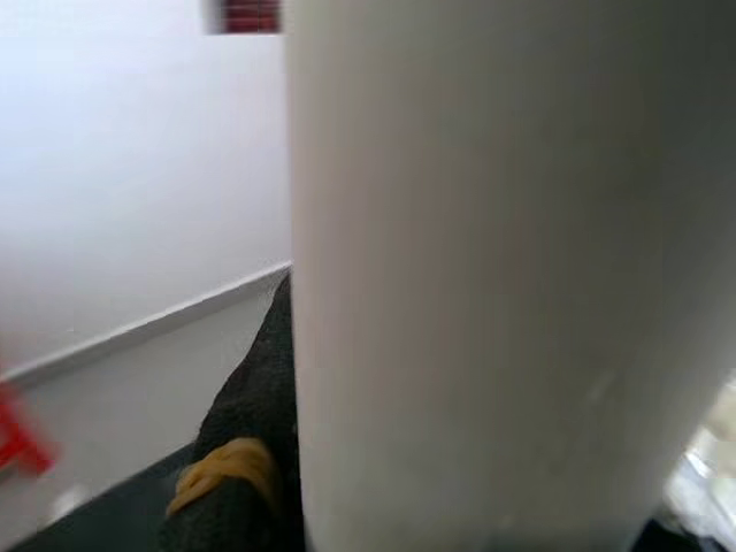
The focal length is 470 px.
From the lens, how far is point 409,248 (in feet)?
0.148

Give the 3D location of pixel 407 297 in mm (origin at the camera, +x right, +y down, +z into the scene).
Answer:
(4, 3, 47)

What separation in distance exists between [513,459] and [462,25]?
0.146 ft

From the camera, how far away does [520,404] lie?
0.161 feet

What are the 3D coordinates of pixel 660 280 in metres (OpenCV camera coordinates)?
(0.029, 0.001, 0.045)

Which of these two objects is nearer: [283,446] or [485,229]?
[485,229]

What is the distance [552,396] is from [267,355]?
0.133 feet

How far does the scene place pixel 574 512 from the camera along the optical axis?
0.055 metres

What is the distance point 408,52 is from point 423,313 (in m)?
0.024

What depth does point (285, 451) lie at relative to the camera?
6.3cm

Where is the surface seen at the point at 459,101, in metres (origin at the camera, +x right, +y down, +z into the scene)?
(0.008, -0.015, 0.041)

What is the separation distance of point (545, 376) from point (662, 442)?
2.0 cm

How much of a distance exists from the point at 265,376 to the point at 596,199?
49mm

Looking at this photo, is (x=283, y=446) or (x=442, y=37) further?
(x=283, y=446)

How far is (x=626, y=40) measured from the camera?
0.038 metres

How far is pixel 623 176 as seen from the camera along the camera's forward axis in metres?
0.041

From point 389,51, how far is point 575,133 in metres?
0.018

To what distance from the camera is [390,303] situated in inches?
1.86

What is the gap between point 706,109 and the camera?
0.131 feet

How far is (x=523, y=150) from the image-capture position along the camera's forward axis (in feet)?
0.134
